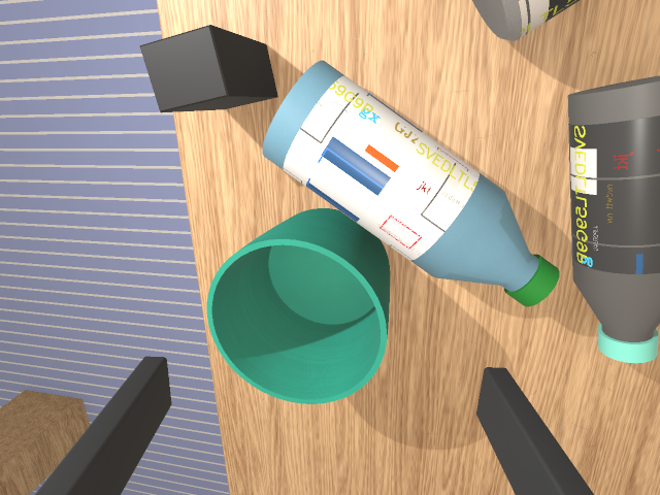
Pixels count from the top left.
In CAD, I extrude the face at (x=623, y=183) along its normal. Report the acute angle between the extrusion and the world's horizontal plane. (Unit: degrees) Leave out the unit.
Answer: 62
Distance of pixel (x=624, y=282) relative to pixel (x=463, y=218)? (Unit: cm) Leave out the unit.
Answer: 9.3
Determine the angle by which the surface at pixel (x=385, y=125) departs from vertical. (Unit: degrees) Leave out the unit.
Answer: 38
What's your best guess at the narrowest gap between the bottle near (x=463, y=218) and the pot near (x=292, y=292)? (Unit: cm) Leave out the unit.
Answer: 0.7
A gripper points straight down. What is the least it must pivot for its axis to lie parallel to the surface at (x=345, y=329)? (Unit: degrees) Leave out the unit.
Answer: 5
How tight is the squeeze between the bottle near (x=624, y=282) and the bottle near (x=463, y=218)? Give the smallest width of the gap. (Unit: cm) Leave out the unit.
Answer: 1.0
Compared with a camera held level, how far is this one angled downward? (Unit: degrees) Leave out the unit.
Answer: 66
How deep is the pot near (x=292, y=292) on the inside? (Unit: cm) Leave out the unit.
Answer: 8.1
